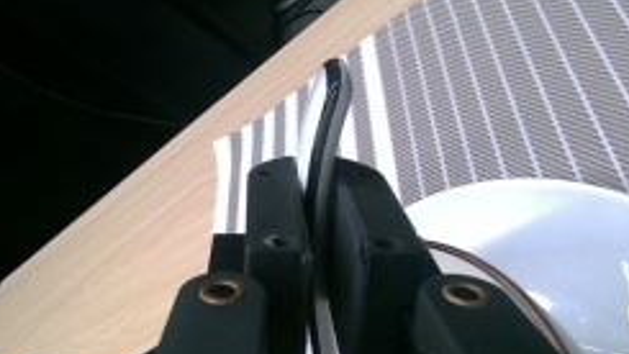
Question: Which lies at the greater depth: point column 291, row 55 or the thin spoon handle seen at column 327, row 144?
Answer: Point column 291, row 55 lies farther out.

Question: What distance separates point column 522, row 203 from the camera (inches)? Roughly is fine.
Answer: It's roughly 8 in from the lens.

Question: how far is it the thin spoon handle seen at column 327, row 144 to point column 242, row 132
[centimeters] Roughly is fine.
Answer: 32 cm or so.

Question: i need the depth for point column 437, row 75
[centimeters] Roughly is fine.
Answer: Around 29 cm.

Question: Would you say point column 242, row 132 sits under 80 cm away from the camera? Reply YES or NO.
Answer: YES

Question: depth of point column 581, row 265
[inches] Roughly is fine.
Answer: It's about 8 in away.

